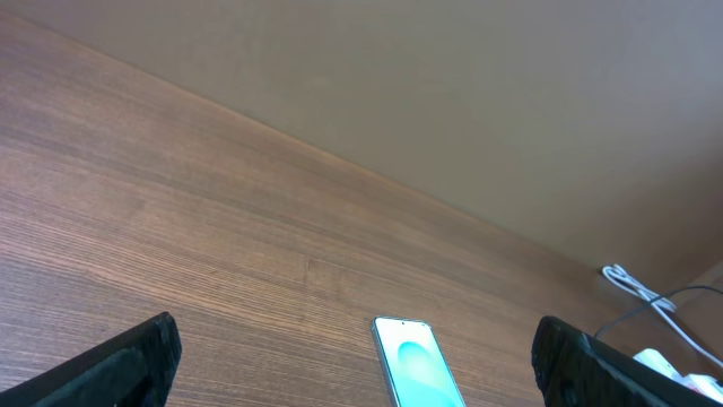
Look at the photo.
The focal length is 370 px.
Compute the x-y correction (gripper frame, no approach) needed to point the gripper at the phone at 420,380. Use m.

0.051 m to the right, then 0.204 m down

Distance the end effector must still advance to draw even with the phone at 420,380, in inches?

approximately 5.7 in

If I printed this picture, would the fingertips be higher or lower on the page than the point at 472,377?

higher

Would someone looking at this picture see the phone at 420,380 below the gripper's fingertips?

yes

